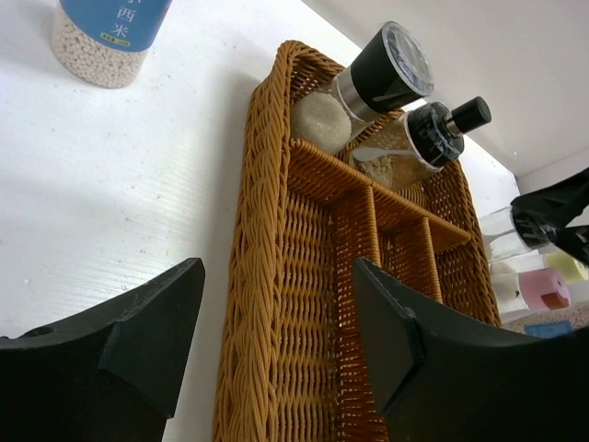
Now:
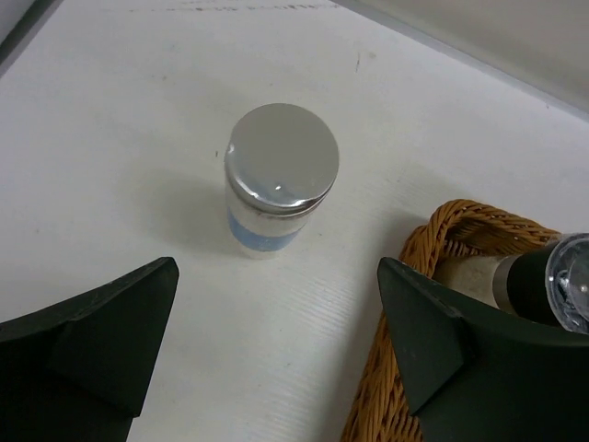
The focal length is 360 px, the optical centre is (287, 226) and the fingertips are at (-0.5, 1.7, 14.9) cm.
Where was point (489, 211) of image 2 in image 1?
[318, 55]
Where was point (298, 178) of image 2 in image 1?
out of view
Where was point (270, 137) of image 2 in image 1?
out of view
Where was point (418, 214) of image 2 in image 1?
[256, 78]
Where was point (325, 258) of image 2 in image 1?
[178, 99]
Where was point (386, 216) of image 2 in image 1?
[230, 74]
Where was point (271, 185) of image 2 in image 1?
out of view
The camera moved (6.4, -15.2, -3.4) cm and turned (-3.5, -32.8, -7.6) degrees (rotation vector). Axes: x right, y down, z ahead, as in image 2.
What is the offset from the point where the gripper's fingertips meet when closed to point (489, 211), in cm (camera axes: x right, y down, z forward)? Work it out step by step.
In image 1: (318, 55)
Lens distortion: small
With the camera's turn undone = (318, 55) rotated by (3.5, 32.8, 7.6) degrees = (608, -4)
Disparity in y = -4 - 211 = -215 px
Pixels from centre = -4 - 226 = -230 px
Depth = (focal length * move down - pixels from centre * move ahead) / disparity = (360 * (-15.2) - (-230) * (-3.4)) / (-215) = (-5472 - 782) / (-215) = -6254 / (-215) = 29.1 cm
Right of the camera: about 16.5 cm
Down from the camera: about -1.2 cm
From the fingertips = (right, down, depth) - fingertips = (16.5, -1.2, 29.1) - (-0.5, 1.7, 14.9) = (17.0, -2.9, 14.2) cm
Between the fingers? no
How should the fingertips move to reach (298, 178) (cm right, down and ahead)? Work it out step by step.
In image 1: out of view, so can't triangulate
Estimated depth: about 17.7 cm
Right of the camera = (x - centre x) * depth / focal length = (298 - 287) * 17.7 / 360 = 0.5 cm
Down from the camera = (y - centre y) * depth / focal length = (178 - 226) * 17.7 / 360 = -2.4 cm
From the fingertips = (right, down, depth) - fingertips = (0.5, -2.4, 17.7) - (-0.5, 1.7, 14.9) = (1.0, -4.1, 2.8) cm
Between the fingers? no
